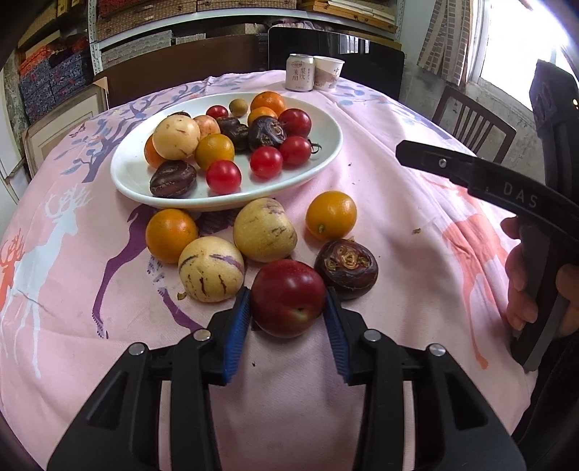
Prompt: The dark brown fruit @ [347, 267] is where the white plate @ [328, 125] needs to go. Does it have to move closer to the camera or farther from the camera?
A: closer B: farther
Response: A

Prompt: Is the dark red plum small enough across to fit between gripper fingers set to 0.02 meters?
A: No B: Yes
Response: A

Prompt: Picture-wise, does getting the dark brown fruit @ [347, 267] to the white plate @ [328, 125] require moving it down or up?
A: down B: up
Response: B

